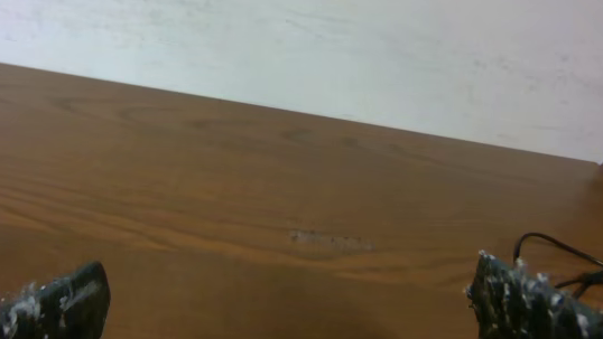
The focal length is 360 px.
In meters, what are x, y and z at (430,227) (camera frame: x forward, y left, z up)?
(0.411, -0.143, -0.065)

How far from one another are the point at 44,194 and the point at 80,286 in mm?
326

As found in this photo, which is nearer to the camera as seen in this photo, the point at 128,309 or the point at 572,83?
the point at 128,309

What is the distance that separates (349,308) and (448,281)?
4.31 inches

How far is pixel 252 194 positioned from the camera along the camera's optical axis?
40.1 centimetres

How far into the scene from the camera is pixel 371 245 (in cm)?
36.7

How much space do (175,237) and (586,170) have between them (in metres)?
0.663

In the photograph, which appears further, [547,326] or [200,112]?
[200,112]

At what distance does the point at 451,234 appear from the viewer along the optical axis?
0.408 meters

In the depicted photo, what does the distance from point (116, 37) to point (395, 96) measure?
444 millimetres

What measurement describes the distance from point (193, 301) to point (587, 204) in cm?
54.8

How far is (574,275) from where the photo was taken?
1.272 ft

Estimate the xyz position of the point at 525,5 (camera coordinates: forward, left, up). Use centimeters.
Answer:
(52.0, -31.2, 23.0)

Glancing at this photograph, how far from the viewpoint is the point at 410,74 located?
569 millimetres

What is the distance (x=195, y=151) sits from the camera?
1.476 ft

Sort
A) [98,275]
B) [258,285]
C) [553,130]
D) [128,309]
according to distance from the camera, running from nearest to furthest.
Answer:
[98,275], [128,309], [258,285], [553,130]

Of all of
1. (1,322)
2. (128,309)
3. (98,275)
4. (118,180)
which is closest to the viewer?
(1,322)

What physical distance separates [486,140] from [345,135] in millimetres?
253

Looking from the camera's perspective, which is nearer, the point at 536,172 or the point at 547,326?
the point at 547,326

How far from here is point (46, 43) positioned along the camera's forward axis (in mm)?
546

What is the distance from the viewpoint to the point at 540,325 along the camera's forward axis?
0.241ft

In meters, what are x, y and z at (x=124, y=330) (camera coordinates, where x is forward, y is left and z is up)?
(0.244, 0.122, -0.112)

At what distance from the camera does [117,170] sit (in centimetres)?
39.0
